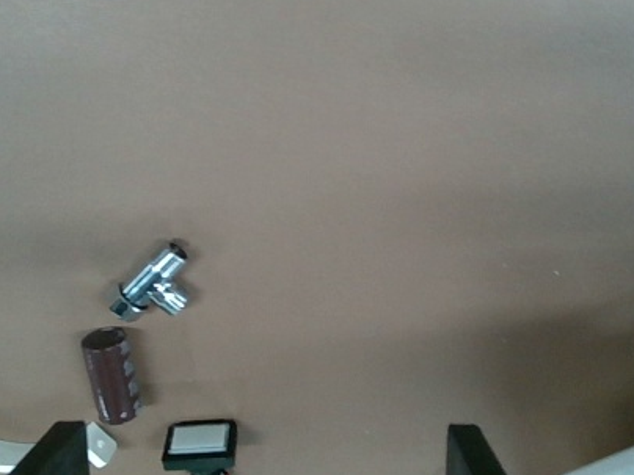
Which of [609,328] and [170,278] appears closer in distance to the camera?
[170,278]

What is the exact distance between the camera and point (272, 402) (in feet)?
1.45

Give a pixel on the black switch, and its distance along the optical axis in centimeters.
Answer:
[200, 442], 42.6 centimeters

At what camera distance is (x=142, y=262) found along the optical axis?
400 mm

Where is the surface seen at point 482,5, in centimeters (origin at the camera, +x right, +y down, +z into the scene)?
(9.4, -13.3, 34.6)

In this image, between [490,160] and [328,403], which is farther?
[328,403]

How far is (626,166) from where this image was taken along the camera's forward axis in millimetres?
383

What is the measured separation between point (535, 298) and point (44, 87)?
34.3 centimetres

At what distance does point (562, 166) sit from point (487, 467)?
0.30 m

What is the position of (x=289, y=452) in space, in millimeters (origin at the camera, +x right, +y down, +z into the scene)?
(-21, 162, 459)

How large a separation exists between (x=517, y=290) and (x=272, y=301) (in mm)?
165

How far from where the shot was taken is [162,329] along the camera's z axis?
41.8cm

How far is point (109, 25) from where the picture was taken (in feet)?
1.13

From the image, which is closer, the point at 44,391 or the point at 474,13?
the point at 474,13

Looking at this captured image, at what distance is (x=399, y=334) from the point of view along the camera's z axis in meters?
0.42

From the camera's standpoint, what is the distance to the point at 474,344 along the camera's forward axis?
42.8 cm

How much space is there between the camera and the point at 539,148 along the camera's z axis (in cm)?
37.8

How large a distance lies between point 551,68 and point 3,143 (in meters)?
0.34
